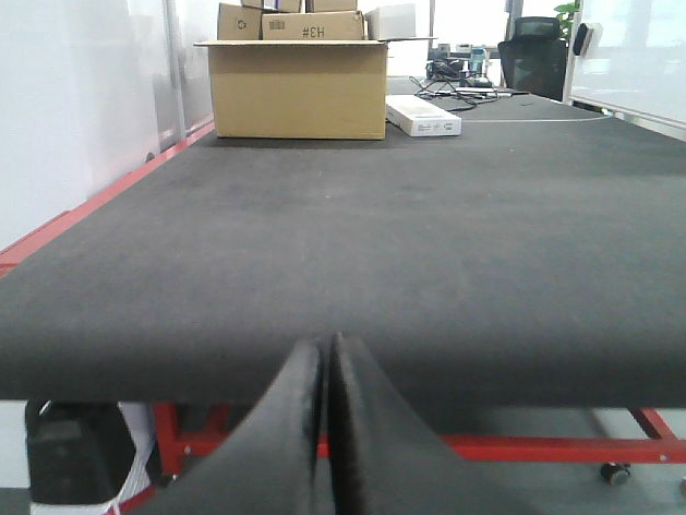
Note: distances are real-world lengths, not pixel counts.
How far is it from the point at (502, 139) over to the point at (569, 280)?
Straight line: 0.884 metres.

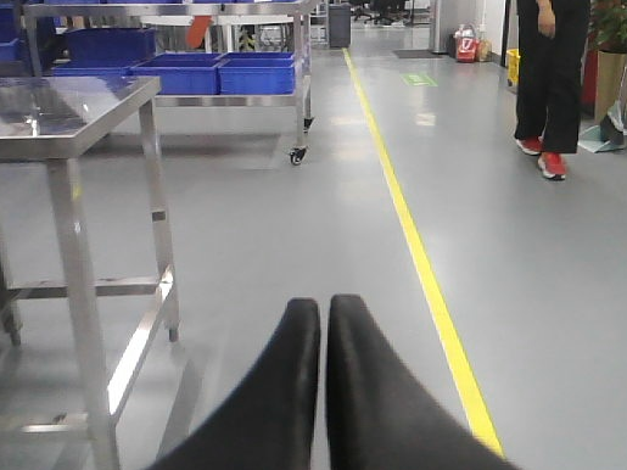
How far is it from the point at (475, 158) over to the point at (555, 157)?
Straight line: 0.456 metres.

